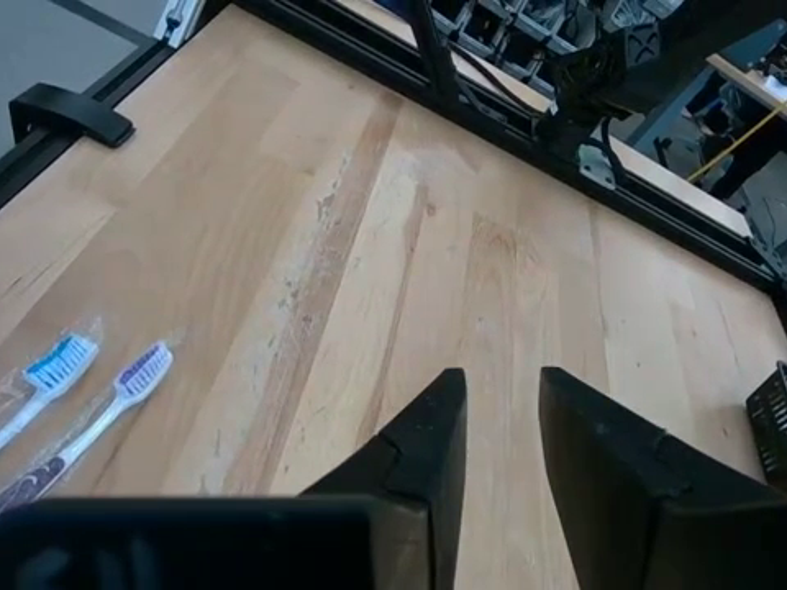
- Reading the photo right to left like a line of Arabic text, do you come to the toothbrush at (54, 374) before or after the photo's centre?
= after
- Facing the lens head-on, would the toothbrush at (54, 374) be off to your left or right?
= right
